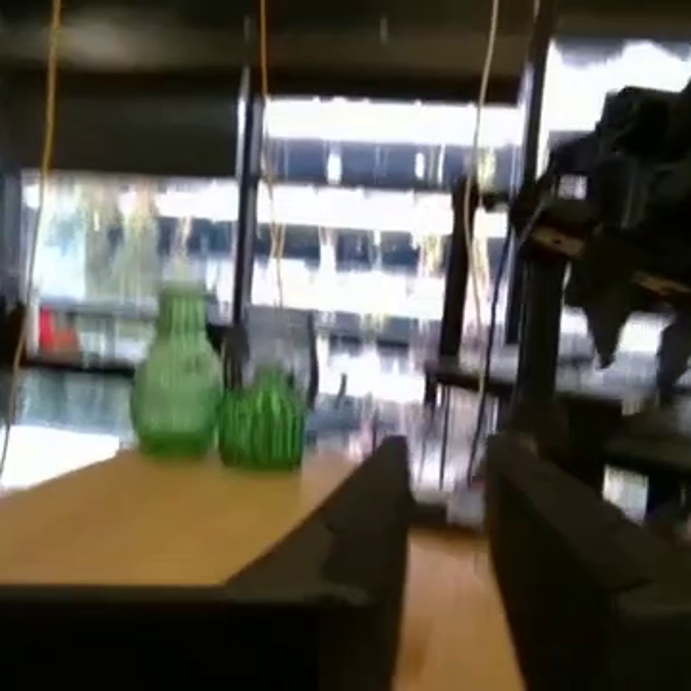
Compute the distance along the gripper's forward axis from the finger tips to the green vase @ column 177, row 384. roughly 33.9 cm
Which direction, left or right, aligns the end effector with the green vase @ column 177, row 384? left
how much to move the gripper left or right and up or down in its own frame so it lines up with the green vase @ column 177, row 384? left by 17.0 cm; down by 13.0 cm
